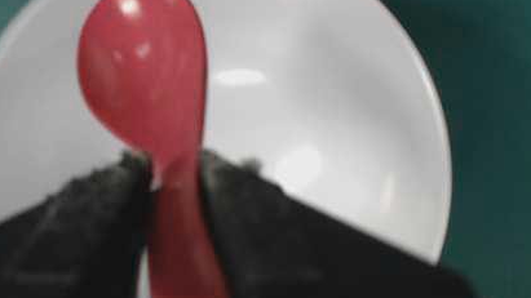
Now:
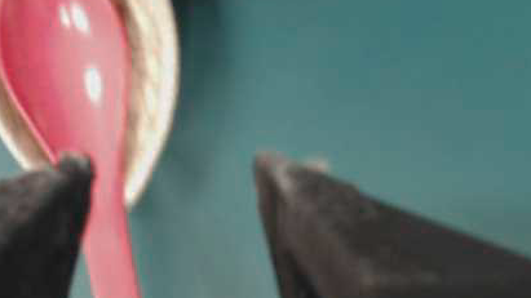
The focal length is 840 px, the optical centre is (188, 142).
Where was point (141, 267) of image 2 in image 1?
out of view
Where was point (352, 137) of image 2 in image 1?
out of view
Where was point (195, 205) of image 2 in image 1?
out of view
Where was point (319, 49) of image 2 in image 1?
out of view
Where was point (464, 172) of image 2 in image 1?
out of view
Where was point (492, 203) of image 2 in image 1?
out of view
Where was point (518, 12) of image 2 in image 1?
out of view
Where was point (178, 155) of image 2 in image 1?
out of view
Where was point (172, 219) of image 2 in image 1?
out of view
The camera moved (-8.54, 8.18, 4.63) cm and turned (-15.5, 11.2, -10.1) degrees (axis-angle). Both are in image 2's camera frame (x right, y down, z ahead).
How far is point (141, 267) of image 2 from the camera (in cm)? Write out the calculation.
In image 1: out of view, so can't triangulate
Depth by eye ≈ 27.7 cm
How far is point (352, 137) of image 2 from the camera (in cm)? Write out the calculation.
In image 1: out of view, so can't triangulate
Depth by eye ≈ 27.0 cm
